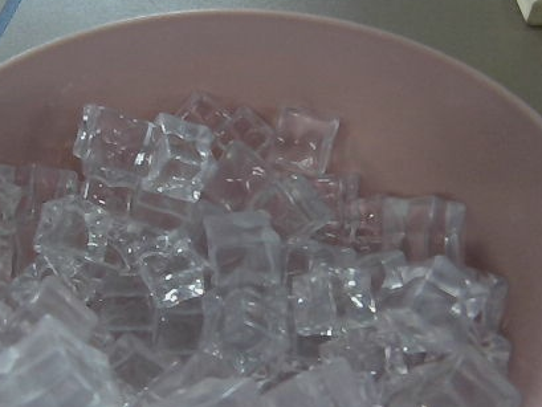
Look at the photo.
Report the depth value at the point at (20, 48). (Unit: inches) 15.1 in.
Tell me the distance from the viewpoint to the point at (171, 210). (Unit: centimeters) The camera is 20.9 cm from the point at (171, 210).
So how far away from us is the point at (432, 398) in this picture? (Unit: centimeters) It's roughly 17.0 cm from the lens.
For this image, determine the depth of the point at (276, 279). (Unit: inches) It's 7.7 in away.
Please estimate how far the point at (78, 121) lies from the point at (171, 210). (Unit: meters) It's about 0.056 m.
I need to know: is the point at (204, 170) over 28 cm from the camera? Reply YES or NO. NO
